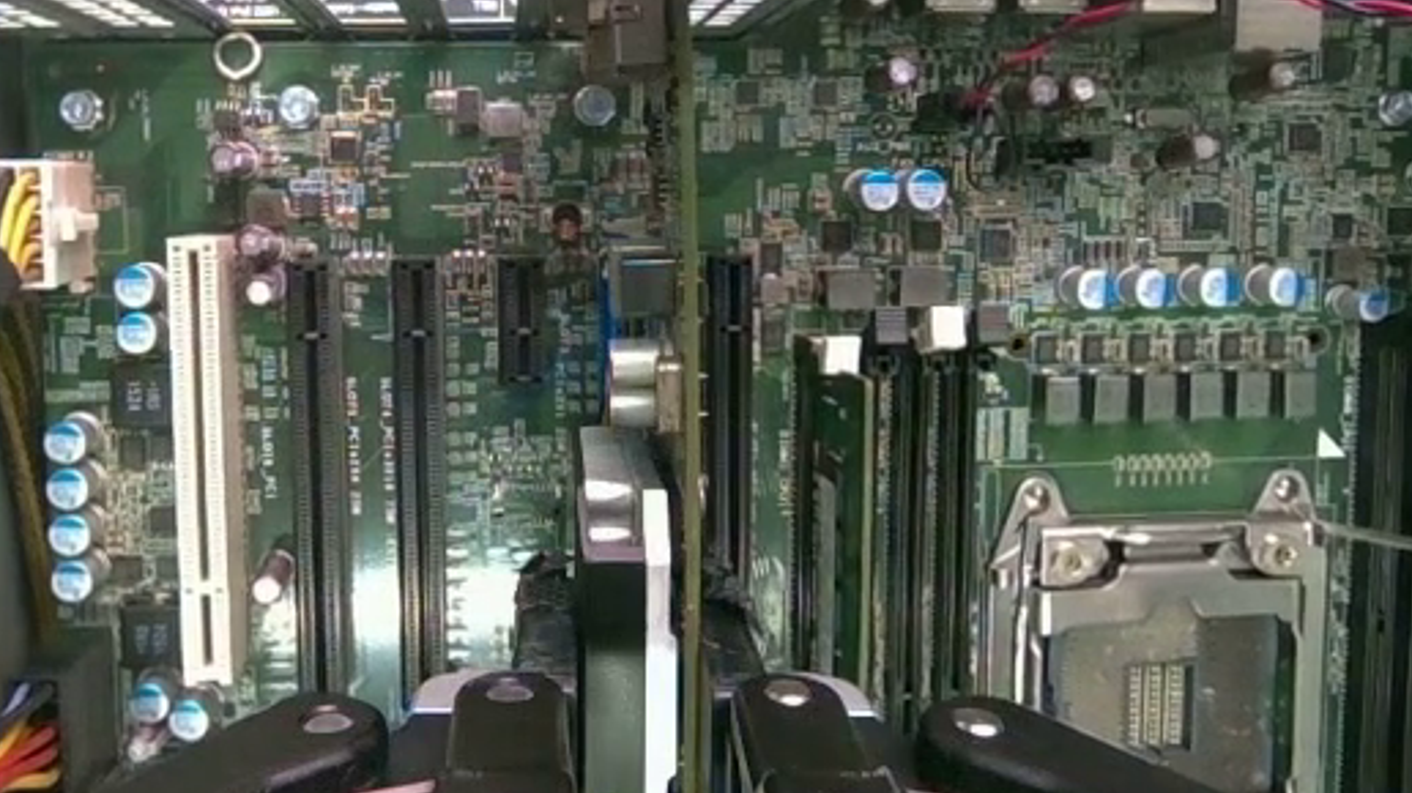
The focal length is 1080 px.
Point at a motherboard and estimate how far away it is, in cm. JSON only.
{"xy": [1035, 318], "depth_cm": 22.4}
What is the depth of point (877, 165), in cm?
22.0
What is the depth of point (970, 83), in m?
0.219
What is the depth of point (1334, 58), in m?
0.225
